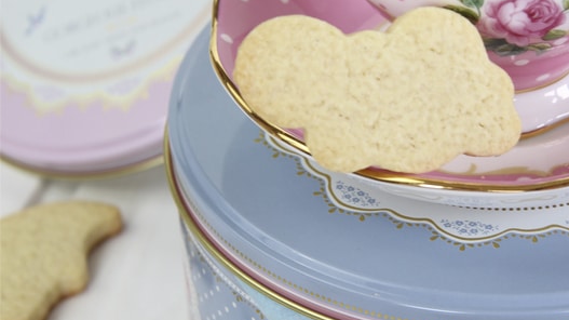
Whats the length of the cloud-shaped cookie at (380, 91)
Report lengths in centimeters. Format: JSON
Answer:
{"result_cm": 6.7}
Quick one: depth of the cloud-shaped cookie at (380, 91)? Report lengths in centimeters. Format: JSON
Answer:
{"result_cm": 47.4}
